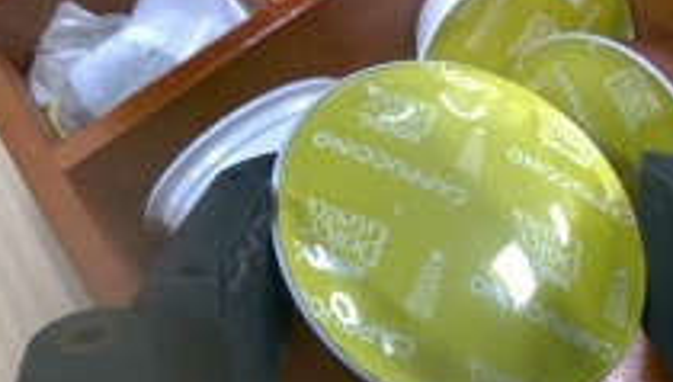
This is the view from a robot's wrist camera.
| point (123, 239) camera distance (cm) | 14.8 |
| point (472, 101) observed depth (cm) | 9.1 |
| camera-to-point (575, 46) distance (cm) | 13.0 |
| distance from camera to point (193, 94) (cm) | 14.8 |
